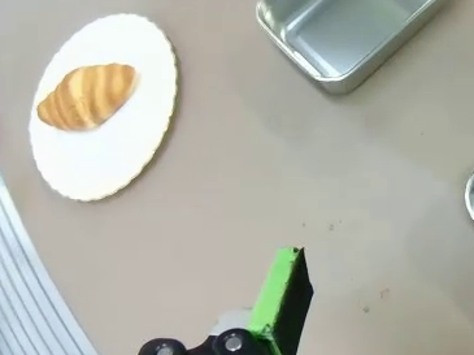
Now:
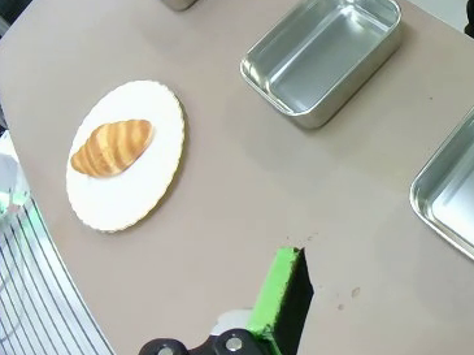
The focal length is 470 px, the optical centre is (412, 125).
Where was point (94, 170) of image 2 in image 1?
[64, 123]
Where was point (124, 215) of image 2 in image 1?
[100, 181]
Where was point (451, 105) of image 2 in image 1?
out of view
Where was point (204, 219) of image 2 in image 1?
[200, 193]
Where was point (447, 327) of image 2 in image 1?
out of view
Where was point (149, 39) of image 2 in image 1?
out of view
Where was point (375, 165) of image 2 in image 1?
[414, 146]
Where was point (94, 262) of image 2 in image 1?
[64, 233]
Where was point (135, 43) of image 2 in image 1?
out of view
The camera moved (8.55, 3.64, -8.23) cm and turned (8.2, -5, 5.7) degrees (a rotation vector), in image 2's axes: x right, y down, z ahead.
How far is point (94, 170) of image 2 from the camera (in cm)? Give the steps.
In image 1: (64, 123)
Lens distortion: too large to triangulate
Depth by eye ≈ 53.6 cm
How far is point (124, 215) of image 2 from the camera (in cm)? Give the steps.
In image 1: (100, 181)
Lens distortion: too large to triangulate
Depth by eye ≈ 51.7 cm
